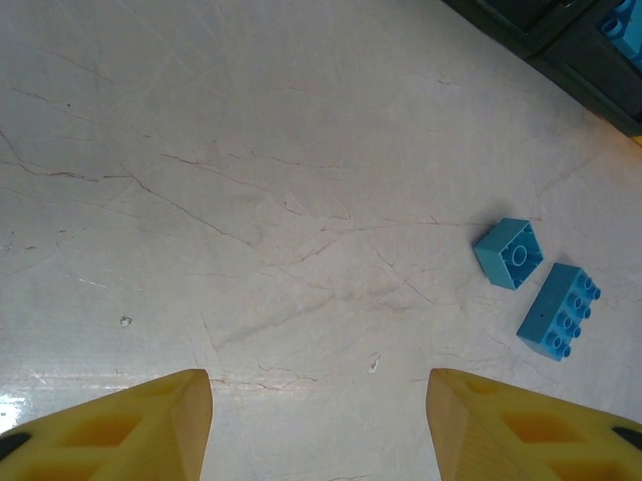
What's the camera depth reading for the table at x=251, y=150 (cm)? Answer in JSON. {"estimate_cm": 17.9}
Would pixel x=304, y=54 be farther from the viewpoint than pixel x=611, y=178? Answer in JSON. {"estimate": false}
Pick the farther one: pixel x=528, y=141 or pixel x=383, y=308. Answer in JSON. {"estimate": "pixel x=528, y=141"}
